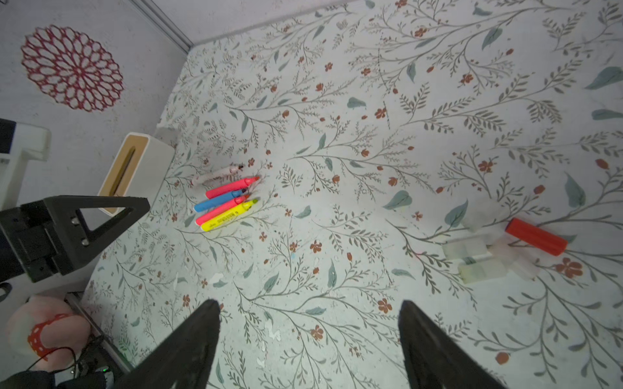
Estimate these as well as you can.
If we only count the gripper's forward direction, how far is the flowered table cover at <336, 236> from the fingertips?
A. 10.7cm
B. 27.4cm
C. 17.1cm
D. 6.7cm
C
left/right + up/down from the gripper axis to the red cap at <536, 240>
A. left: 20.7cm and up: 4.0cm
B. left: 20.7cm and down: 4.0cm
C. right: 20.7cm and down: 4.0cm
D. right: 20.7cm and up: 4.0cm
C
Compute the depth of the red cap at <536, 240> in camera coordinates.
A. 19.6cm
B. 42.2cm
A
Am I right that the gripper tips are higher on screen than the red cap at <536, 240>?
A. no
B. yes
A
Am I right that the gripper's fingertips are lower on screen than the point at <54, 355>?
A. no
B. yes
A
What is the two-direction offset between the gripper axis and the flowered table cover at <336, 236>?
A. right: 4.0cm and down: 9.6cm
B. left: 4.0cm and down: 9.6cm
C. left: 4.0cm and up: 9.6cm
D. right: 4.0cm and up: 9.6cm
A
